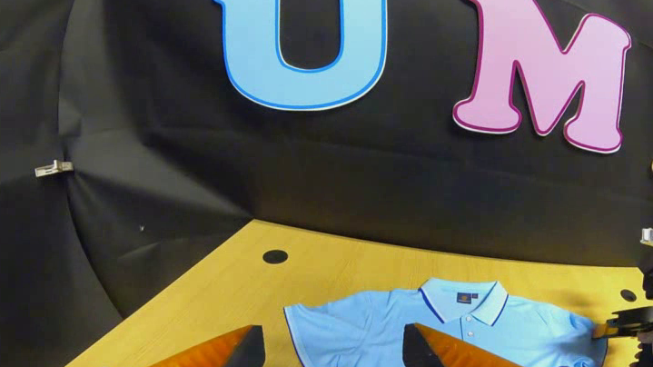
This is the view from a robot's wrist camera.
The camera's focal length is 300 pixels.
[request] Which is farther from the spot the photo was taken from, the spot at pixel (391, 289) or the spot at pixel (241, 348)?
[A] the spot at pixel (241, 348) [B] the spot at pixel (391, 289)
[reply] [B]
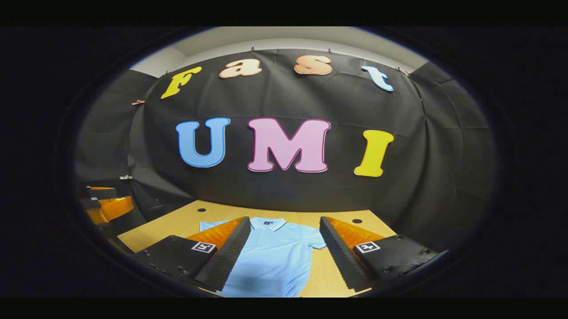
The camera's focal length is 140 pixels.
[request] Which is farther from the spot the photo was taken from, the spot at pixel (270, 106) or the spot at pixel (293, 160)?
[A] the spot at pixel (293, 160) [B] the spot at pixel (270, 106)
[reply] [A]
